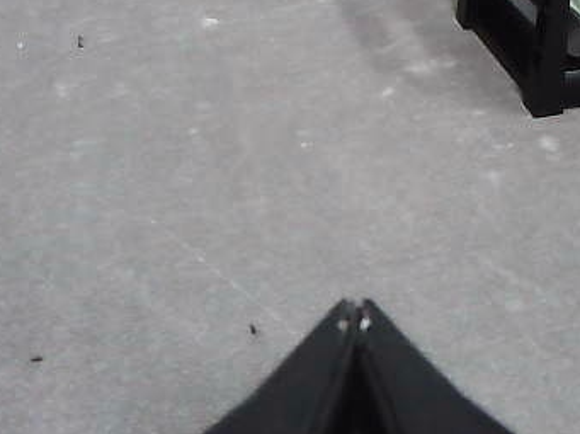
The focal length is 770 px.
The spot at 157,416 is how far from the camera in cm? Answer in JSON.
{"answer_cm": 25.1}
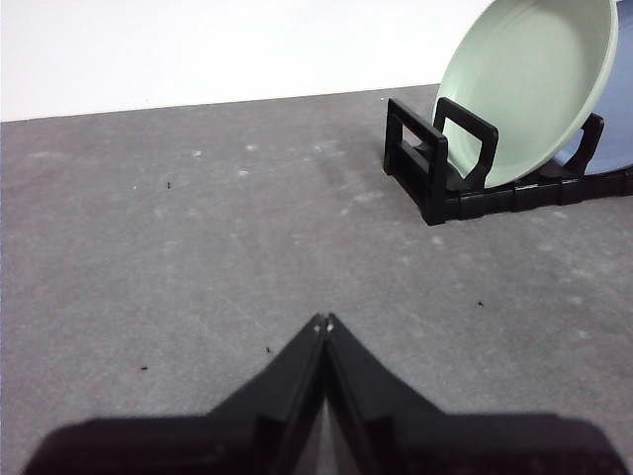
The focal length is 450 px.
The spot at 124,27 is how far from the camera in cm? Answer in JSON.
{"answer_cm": 60.4}
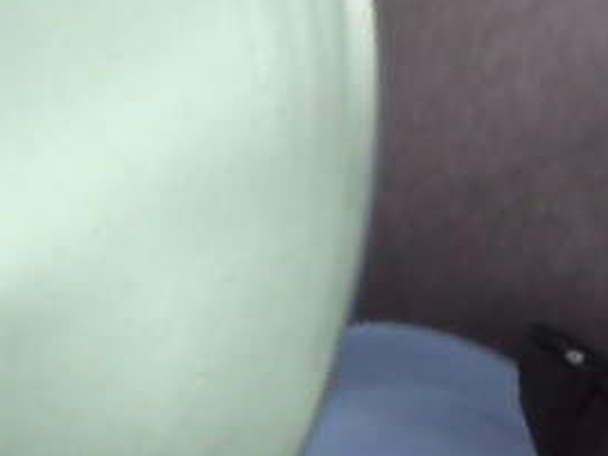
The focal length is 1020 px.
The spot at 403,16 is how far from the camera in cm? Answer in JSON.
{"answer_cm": 35.1}
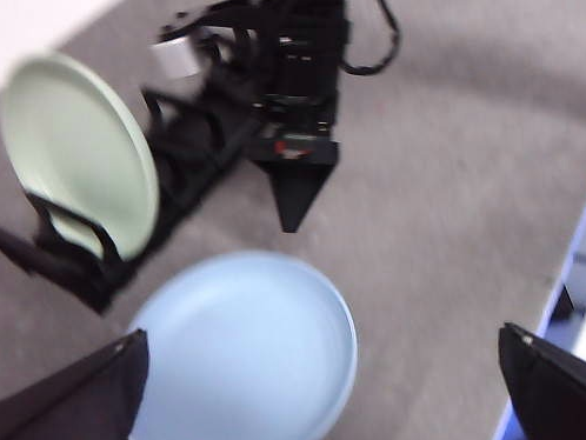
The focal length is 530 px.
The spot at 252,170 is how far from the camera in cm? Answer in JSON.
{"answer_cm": 60.2}
